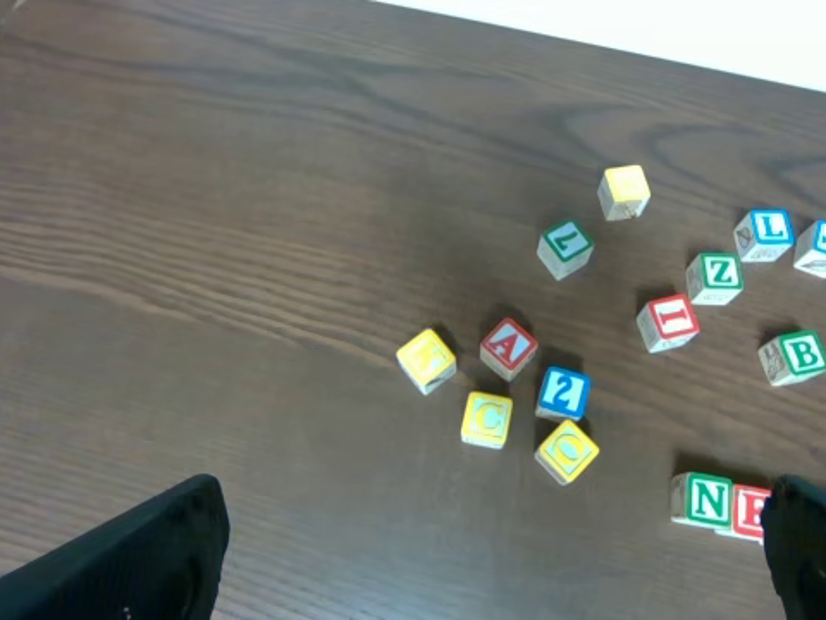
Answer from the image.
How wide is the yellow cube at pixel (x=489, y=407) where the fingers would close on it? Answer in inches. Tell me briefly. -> The width of the yellow cube at pixel (x=489, y=407) is 1.1 inches.
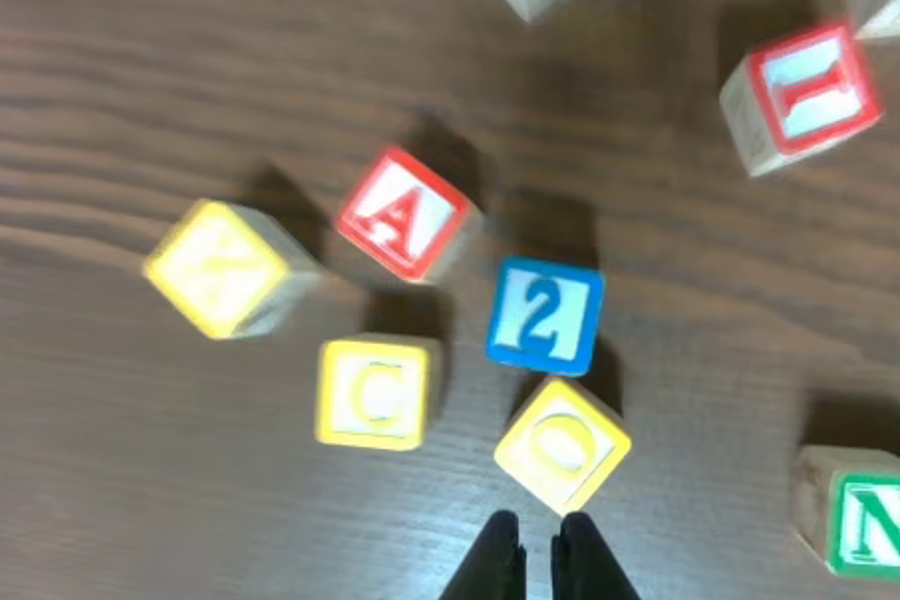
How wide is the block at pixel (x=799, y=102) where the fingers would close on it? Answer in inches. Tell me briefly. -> The width of the block at pixel (x=799, y=102) is 1.6 inches.
